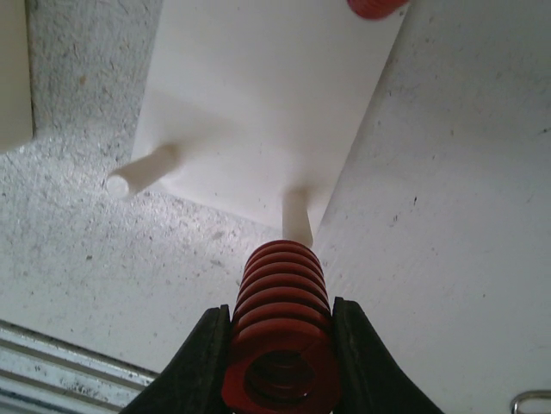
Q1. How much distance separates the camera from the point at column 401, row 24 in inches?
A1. approx. 7.3 in

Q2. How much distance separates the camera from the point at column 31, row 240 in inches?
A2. approx. 9.0 in

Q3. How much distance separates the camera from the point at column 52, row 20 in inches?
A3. approx. 7.3 in

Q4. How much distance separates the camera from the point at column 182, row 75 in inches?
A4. approx. 7.1 in

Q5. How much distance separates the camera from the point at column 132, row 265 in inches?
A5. approx. 9.2 in

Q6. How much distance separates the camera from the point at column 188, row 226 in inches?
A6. approx. 8.8 in

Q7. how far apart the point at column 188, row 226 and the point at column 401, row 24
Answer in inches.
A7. approx. 7.0 in

